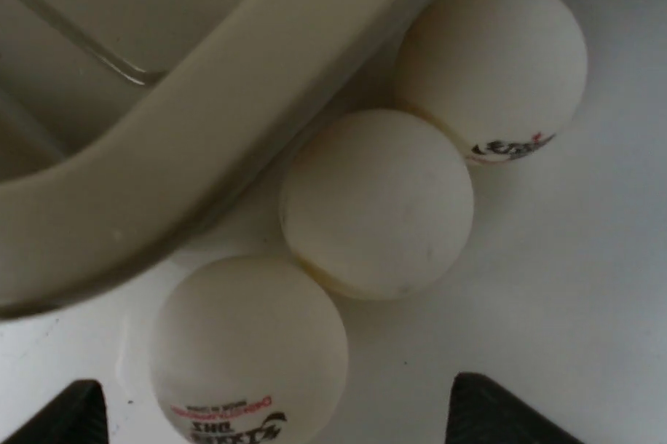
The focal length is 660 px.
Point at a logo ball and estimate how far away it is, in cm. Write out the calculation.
Position in the image: (246, 345)
Edges: (149, 358), (348, 358)
Size in pixels = 348 − 149 = 199 px
Real size ≈ 3.8 cm
Distance from the camera = focal length × real size ÷ size in pixels = 660 × 3.8 ÷ 199 = 12.6 cm
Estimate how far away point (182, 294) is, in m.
0.126
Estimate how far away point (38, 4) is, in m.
0.190
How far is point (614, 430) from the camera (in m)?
0.143
